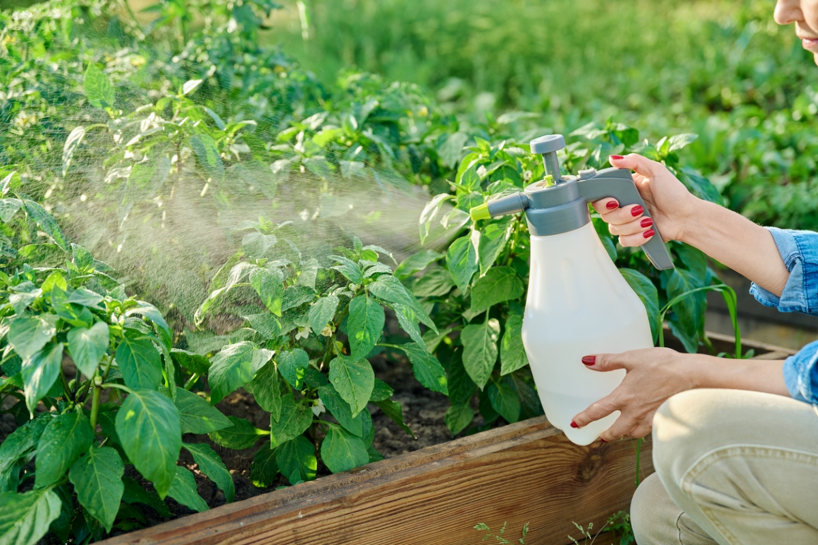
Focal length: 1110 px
As the crow flies, the green leaf near x=150, y=437 to the garden sprayer bottle near x=577, y=287 is 16.7 in.
Straight-line distance, the spot at x=43, y=100 to the spot at x=527, y=453: 29.1 in.
Looking through the camera, the green leaf near x=150, y=437 is about 38.2 in away.
In camera coordinates, the spot at x=43, y=100 has a depth of 54.5 in.
Along the camera's viewing axis, the garden sprayer bottle near x=577, y=287 is 42.5 in out.
The distance separating the spot at x=738, y=244 and the spot at x=206, y=255 is roughly 23.2 in.
